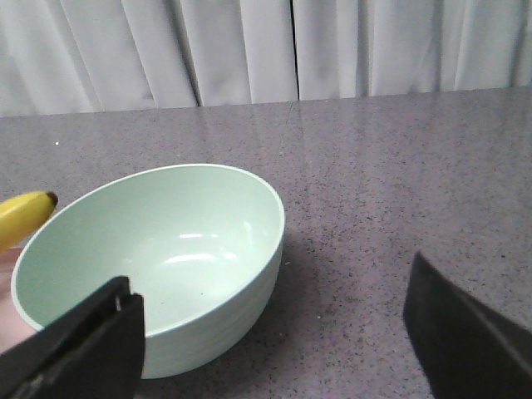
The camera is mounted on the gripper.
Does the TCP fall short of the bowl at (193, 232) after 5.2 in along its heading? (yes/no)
Yes
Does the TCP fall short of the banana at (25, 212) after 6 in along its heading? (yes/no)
Yes
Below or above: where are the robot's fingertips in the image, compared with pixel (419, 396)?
Above
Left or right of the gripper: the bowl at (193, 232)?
Left
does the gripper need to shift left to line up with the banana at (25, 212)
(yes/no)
Yes
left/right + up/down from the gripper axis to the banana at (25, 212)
Left 9.5 in, down 3.7 in
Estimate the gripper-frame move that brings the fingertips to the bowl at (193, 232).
Left 3.0 in, down 4.4 in, forward 10.6 in
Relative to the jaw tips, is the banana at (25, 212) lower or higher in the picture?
Higher
